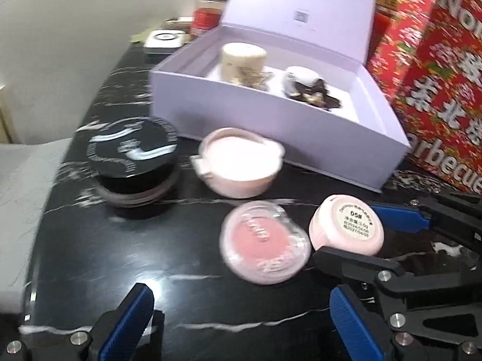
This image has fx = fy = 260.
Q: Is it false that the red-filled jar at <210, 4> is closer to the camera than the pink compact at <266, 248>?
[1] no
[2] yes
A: [2]
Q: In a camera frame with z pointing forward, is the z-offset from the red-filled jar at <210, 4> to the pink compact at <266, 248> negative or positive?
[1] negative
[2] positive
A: [1]
